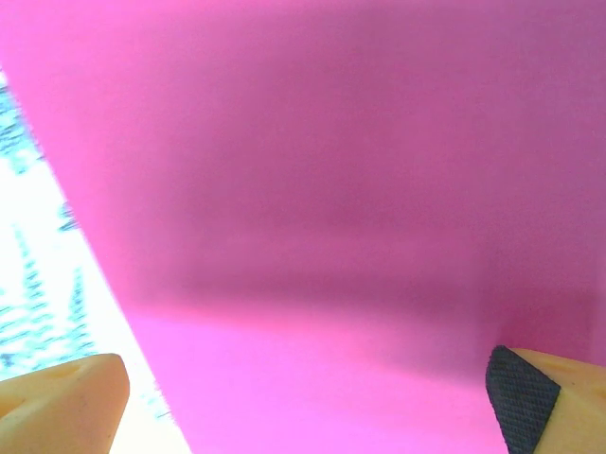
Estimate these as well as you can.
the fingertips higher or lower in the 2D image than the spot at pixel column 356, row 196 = lower
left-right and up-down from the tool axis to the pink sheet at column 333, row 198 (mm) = 6 right, then 37 up
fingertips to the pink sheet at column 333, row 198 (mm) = 44
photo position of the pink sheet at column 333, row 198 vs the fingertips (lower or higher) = higher
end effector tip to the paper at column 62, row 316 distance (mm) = 92
